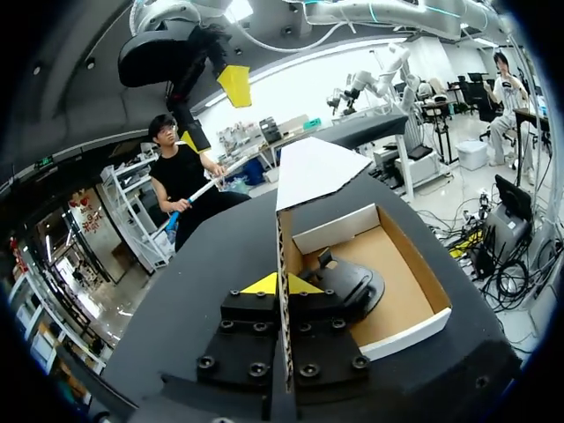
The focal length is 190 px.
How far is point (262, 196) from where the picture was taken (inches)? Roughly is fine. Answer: I'd say 27 inches.
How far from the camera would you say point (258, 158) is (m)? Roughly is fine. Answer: It's 4.52 metres away.
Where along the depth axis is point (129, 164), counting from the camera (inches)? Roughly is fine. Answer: Roughly 93 inches from the viewpoint.
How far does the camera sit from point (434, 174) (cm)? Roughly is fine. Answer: Maybe 134 centimetres.
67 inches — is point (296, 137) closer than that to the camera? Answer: No.
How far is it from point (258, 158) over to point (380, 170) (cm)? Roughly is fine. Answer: Somewhere around 326 centimetres.
